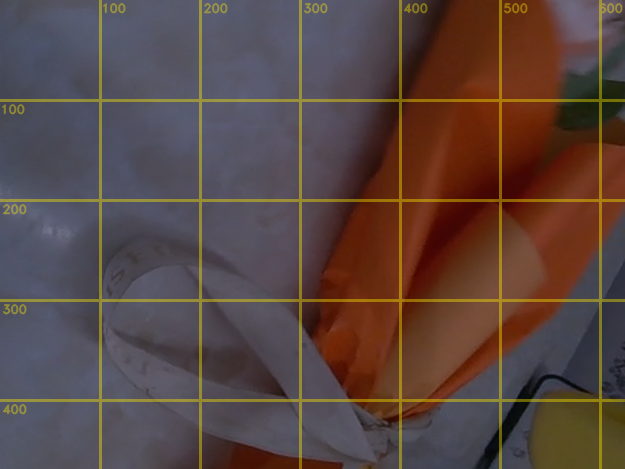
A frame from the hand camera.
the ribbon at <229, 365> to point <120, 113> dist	144 mm
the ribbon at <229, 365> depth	285 mm
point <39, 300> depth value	196 mm
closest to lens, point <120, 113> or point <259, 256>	Point <120, 113>
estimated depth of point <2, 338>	191 mm
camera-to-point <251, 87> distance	235 mm
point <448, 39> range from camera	281 mm
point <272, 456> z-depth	308 mm
